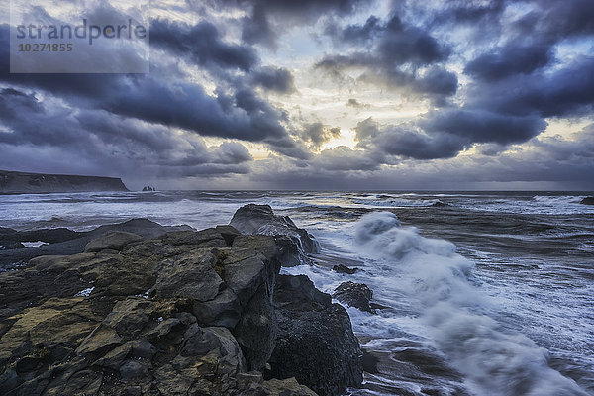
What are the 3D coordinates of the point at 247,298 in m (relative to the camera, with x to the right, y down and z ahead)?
(-0.66, 1.32, 3.56)

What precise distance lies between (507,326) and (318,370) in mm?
5120

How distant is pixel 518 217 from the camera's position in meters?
28.9

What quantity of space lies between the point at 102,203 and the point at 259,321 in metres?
43.9

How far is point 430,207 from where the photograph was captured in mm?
44281

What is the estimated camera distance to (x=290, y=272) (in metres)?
8.82

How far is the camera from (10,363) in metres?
2.28

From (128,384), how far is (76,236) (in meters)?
12.0

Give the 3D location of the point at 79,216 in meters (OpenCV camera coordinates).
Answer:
(-17.79, 1.50, 22.19)

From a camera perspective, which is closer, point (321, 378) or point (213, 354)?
point (213, 354)

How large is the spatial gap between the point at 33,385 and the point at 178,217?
76.1 ft

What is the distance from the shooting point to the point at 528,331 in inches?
233

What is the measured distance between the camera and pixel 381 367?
4.68m

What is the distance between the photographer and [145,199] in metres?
51.5

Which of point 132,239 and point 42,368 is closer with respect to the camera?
point 42,368

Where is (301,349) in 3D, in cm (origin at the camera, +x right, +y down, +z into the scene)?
(6, 221, 394)

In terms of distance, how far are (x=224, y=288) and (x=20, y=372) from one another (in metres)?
1.87

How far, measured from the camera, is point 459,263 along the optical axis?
428 inches

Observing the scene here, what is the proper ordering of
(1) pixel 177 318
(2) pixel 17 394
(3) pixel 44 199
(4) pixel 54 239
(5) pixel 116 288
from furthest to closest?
(3) pixel 44 199
(4) pixel 54 239
(5) pixel 116 288
(1) pixel 177 318
(2) pixel 17 394

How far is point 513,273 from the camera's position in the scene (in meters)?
10.0

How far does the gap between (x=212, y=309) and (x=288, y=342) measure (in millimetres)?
1462

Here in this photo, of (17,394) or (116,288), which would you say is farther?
(116,288)

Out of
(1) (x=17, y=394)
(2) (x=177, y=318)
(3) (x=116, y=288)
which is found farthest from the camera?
(3) (x=116, y=288)
